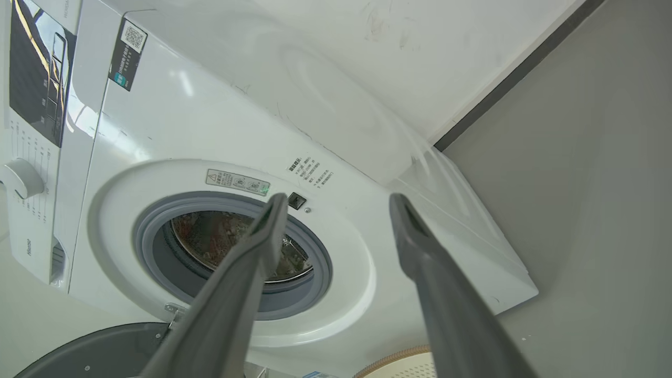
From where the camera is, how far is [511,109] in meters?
0.78

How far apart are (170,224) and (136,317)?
23.6 centimetres

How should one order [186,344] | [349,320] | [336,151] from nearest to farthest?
[186,344], [336,151], [349,320]

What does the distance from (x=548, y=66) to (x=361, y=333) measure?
90.5 centimetres

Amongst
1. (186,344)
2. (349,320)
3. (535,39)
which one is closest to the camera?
(186,344)

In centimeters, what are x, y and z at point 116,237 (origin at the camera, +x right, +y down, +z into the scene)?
(-36.5, 8.4, 42.3)

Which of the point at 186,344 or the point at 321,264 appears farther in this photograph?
the point at 321,264

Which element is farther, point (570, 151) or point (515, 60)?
point (515, 60)

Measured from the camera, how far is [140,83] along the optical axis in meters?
0.26

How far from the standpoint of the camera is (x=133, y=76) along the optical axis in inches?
10.12

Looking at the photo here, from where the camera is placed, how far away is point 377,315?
1.646ft

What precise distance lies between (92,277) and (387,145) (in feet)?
2.01

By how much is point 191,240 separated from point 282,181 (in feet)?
1.26

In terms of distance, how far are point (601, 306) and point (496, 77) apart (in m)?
0.68

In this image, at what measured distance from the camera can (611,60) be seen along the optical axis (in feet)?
1.88

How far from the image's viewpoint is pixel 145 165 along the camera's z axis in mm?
319

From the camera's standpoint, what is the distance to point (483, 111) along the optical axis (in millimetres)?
861

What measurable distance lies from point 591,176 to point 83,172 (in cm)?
87.1

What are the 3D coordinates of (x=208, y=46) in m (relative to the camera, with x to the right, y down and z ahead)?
(-0.141, -0.159, 0.285)

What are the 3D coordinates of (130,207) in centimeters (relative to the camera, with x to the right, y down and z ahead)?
(-30.6, 3.0, 38.2)

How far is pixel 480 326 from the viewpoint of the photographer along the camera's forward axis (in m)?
0.06

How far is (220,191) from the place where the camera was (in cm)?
36.3

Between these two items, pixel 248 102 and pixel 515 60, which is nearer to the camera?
pixel 248 102
